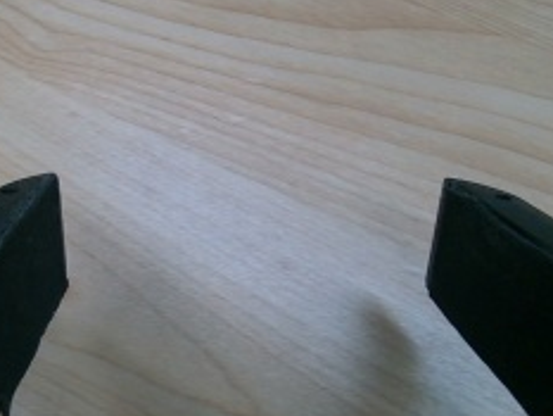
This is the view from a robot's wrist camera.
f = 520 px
How far does the surface at column 437, row 319 lie from the point of view of this shot? (in metres) Digits only. -> 0.120
Note to self: check how much farther the surface at column 511, row 117 is from the camera than the surface at column 58, row 314. (in metres) Digits only. -> 0.043
What's the depth to the surface at column 248, row 110? (in metres) Digits only. -> 0.144
Which of the surface at column 551, row 24 and the surface at column 285, row 291 is the camera farther from? -> surface at column 551, row 24
How far into the scene is the surface at column 459, row 255, counting from the camera? (in metres) Digits only. -> 0.093
Report the point-to-point distance between the surface at column 511, row 117 and the surface at column 248, row 110. (in metres) Digits only. -> 0.073
